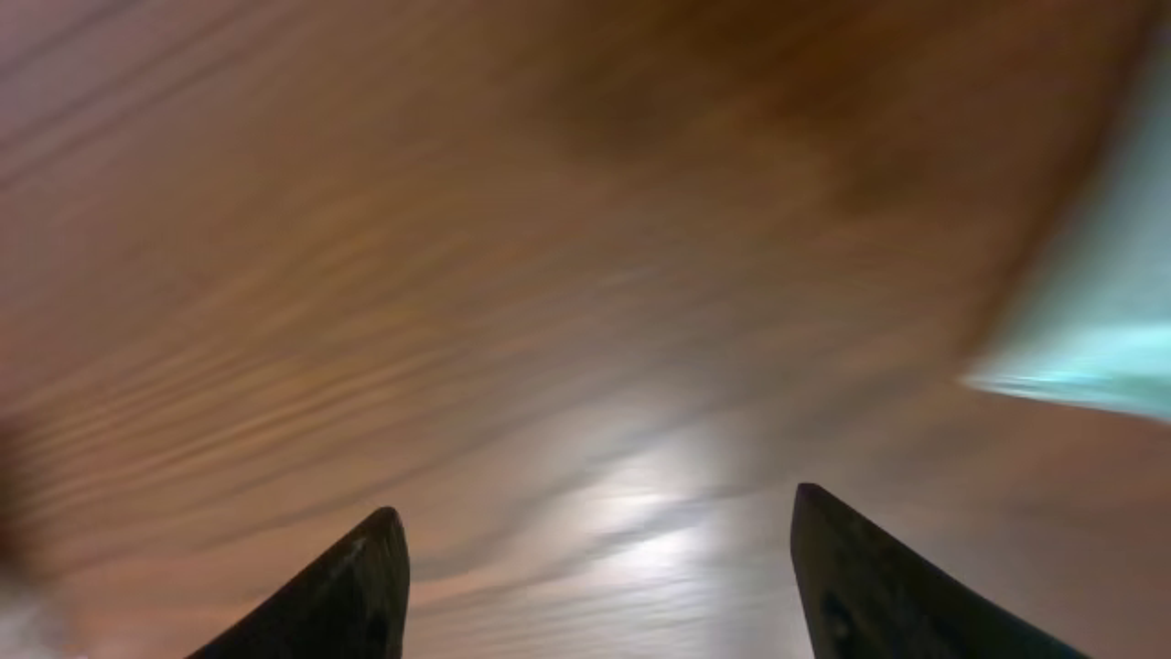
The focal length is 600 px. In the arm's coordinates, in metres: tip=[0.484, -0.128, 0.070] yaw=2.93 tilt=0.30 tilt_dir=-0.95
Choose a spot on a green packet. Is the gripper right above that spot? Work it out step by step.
Green packet: at (1080, 354)
Going straight down, the gripper lands at: (643, 390)
Offset right in the image ≈ 0.104 m
Offset up in the image ≈ 0.018 m
Image right, in the arm's axes = (cos(yaw), sin(yaw)) = (cos(2.93), sin(2.93)) = (-0.978, 0.210)
Image up, in the arm's axes = (-sin(yaw), cos(yaw)) = (-0.210, -0.978)
Move = offset right * image right + offset up * image up = 0.104 * (-0.978, 0.210) + 0.018 * (-0.210, -0.978) = (-0.105, 0.004) m
New position = tip + move = (0.484, -0.128) + (-0.105, 0.004) = (0.379, -0.124) m
Distance to move = sqrt((-0.105)^2 + 0.004^2) = 0.105 m
Lined up (within 0.02 m)? 0.105 >= 0.02, so no
